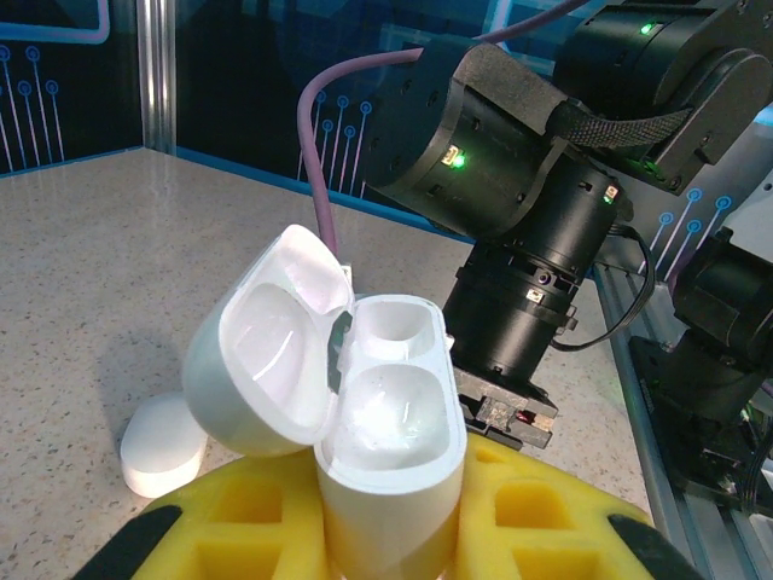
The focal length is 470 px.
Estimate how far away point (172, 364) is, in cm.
33.1
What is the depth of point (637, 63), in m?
0.19
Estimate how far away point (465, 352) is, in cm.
22.4
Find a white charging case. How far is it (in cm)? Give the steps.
Location: (278, 383)
Edge pixels: (237, 284), (455, 501)
Apparent size = √((455 − 237)² + (501 − 284)²) = 308 px
Actual size ≈ 4.2 cm
Depth = focal length × actual size ÷ apparent size = 470 × 4.2 ÷ 308 = 6.4 cm
